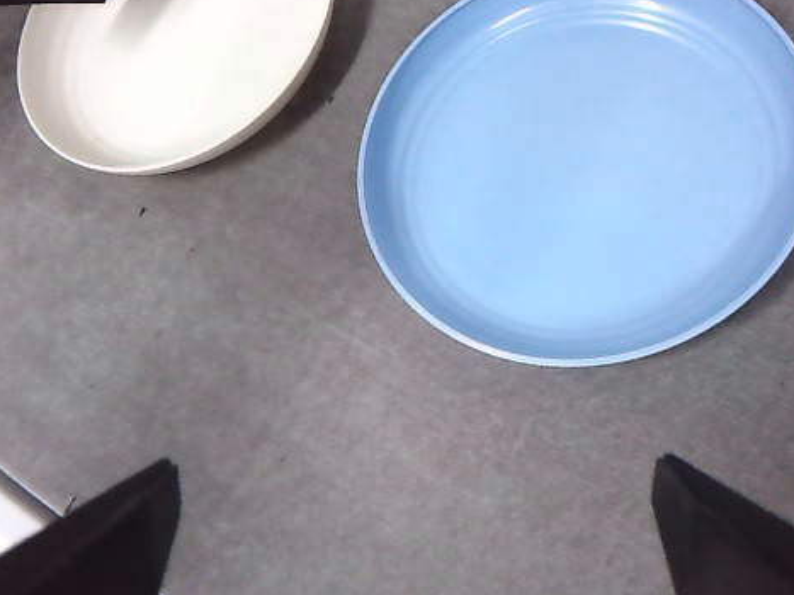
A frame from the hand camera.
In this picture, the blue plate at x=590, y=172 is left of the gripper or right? Right
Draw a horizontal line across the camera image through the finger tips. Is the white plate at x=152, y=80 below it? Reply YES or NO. NO
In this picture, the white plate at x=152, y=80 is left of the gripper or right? Left
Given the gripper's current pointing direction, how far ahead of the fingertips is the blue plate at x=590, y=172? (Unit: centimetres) Around 24.6 cm
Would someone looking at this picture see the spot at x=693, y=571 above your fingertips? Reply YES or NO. NO
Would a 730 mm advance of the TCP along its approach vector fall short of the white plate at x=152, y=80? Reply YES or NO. NO
